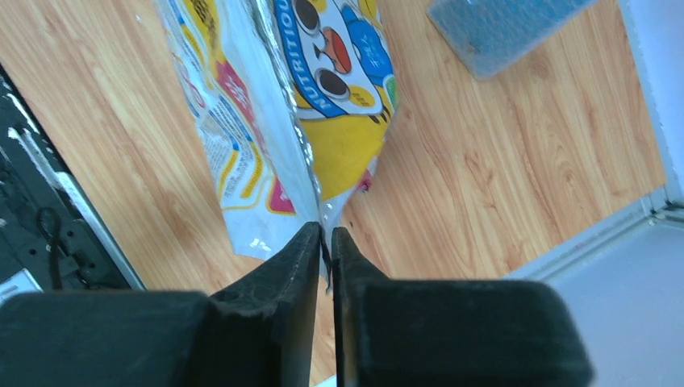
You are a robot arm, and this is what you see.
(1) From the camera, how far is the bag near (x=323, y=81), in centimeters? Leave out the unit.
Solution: 22
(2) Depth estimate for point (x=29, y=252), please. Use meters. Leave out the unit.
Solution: 0.36
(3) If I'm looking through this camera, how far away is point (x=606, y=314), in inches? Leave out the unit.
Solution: 18
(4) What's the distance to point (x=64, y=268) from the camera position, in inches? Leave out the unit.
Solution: 15
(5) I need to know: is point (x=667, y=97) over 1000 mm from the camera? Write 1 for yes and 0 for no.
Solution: 0
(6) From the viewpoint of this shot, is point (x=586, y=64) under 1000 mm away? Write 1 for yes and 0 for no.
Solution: 1
